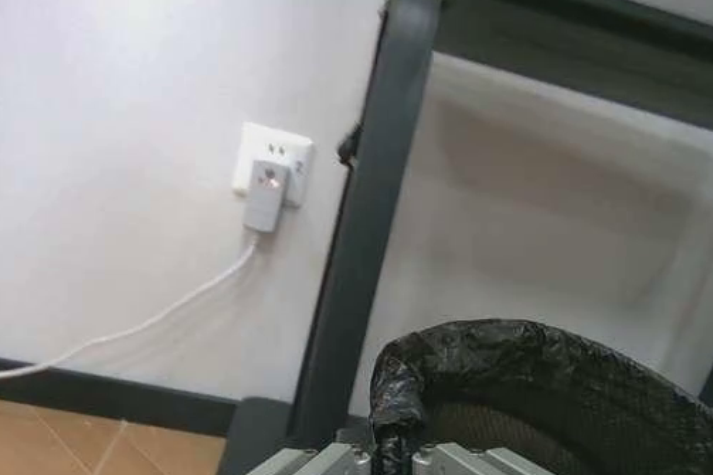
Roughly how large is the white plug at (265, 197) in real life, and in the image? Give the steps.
Physical size ~ 8.3 cm
Edge pixels: (259, 229), (272, 161)
Apparent size = sqrt((272 - 259)**2 + (229 - 161)**2) = 69 px
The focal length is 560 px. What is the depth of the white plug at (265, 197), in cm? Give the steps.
Depth = focal length * physical size / apparent size = 560 * 8.3 / 69 = 67.4 cm
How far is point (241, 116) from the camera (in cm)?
68.2
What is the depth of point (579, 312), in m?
0.802
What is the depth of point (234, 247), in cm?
73.3
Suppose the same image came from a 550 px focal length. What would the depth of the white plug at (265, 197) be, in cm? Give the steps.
Depth = focal length * physical size / apparent size = 550 * 8.3 / 69 = 66.2 cm
